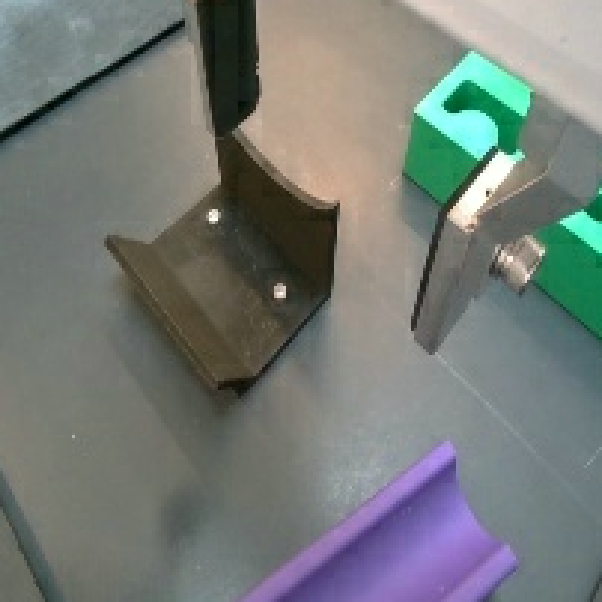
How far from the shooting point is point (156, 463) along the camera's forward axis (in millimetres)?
289

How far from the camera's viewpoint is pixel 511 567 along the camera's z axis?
234 mm

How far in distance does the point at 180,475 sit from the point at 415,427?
0.150 meters

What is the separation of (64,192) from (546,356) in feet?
1.267

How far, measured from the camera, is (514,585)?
0.262m

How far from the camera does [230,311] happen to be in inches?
12.94

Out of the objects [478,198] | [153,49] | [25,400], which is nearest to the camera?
[478,198]

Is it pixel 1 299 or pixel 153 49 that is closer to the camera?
pixel 1 299

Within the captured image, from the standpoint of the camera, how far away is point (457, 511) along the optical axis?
261mm

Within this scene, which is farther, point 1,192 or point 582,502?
point 1,192

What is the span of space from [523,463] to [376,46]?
13.17 inches

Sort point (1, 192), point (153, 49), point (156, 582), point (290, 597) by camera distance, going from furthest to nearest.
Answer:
point (153, 49), point (1, 192), point (156, 582), point (290, 597)

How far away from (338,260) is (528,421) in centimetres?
15.6

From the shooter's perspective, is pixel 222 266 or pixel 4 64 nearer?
pixel 222 266

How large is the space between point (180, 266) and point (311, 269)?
0.321 feet

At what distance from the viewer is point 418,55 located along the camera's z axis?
0.468 m

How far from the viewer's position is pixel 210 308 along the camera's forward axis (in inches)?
12.98

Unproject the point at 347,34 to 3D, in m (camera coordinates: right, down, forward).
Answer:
(0.048, -0.210, 0.482)

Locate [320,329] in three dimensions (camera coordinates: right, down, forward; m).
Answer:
(0.014, 0.015, 0.331)

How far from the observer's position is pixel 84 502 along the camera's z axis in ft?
0.916

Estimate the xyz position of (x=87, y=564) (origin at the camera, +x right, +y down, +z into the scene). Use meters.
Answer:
(-0.121, 0.113, 0.264)

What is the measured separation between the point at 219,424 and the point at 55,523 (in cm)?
10.4

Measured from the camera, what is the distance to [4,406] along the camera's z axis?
0.996 ft
